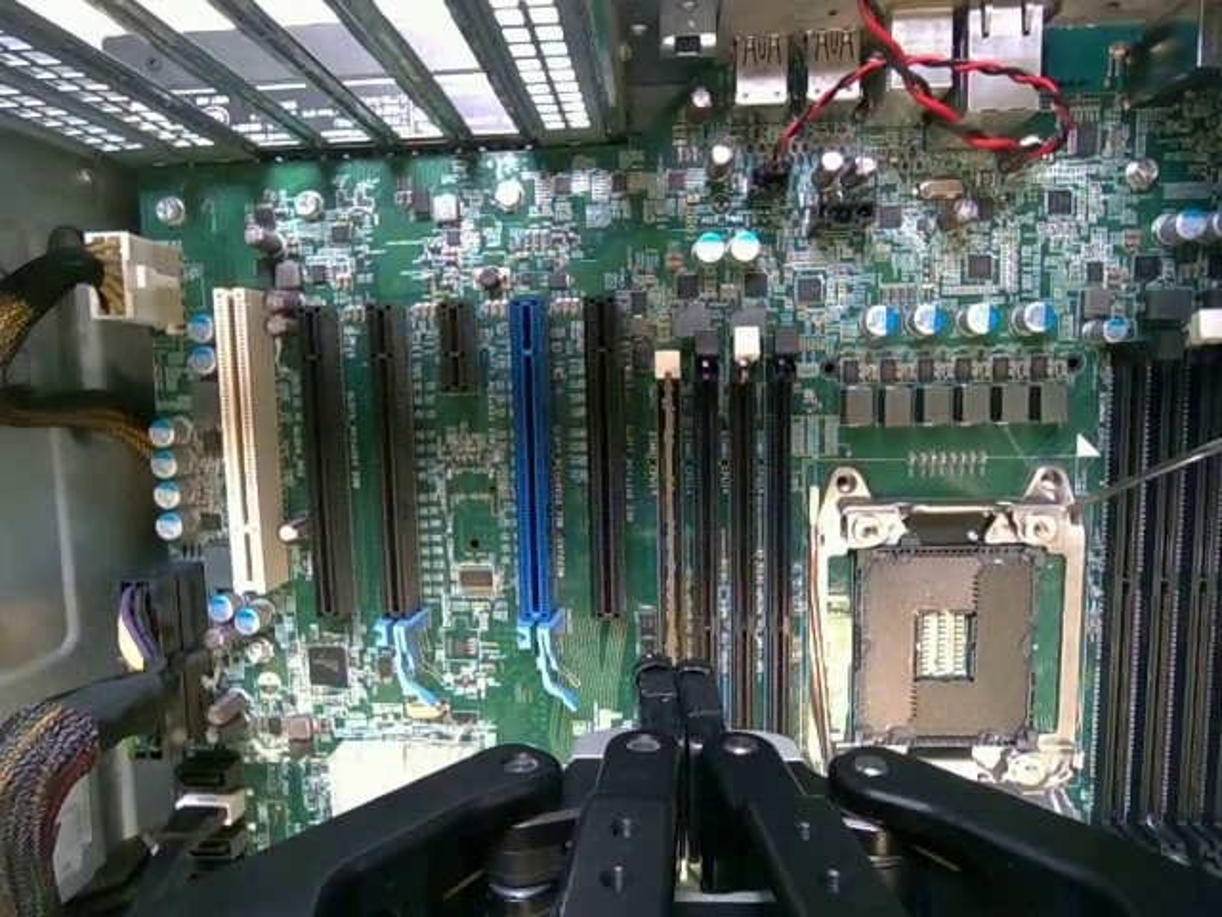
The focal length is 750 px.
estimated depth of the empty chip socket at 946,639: 21 cm
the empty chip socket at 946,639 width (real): 5 cm
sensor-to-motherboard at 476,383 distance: 21 cm
